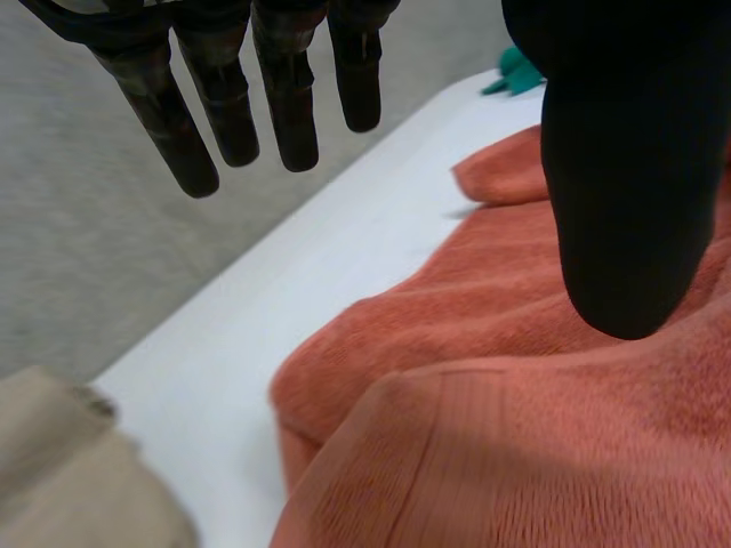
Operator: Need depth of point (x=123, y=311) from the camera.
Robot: Somewhere near 59.2 cm.
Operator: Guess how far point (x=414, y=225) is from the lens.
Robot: I'd estimate 44.6 cm.
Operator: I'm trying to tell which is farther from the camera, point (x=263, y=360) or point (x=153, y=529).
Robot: It's point (x=263, y=360).
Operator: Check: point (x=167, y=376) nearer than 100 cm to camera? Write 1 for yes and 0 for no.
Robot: 1
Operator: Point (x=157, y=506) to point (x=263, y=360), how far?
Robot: That's roughly 15.8 cm.
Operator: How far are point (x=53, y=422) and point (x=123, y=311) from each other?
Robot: The distance is about 37.9 cm.
